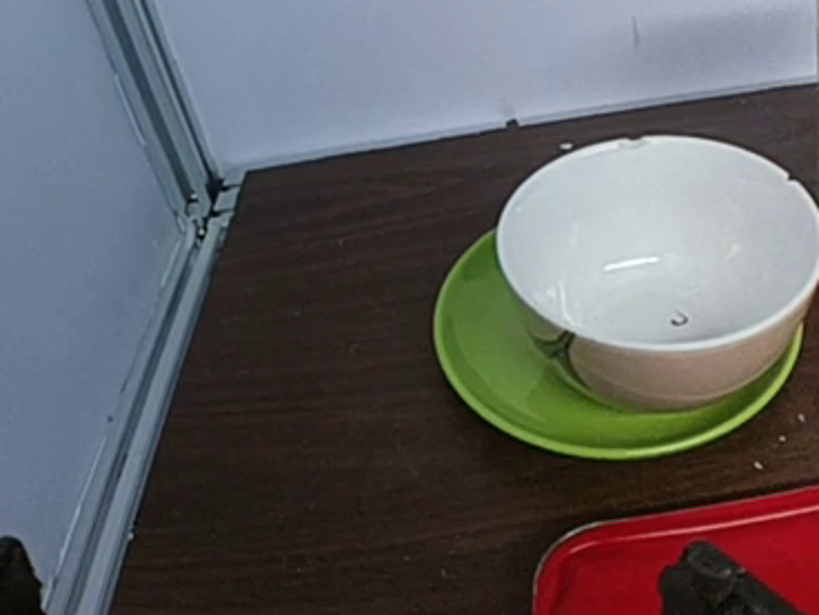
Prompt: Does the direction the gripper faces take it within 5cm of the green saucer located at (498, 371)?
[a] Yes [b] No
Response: [b]

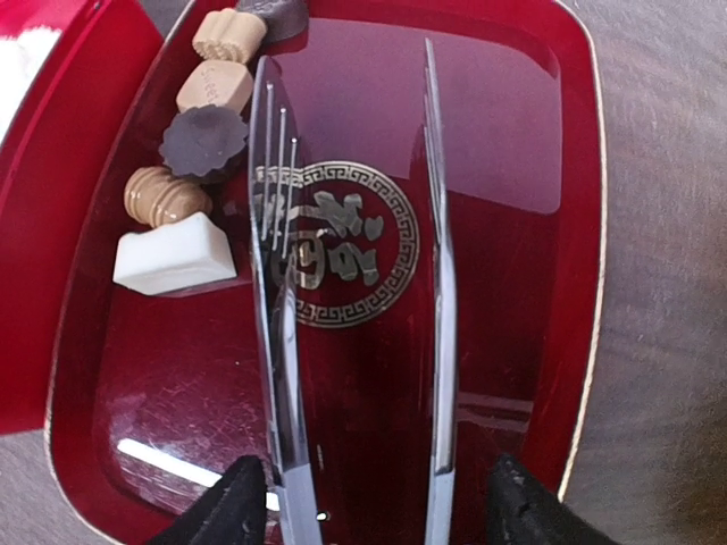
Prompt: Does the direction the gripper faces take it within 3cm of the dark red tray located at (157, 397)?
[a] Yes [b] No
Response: [b]

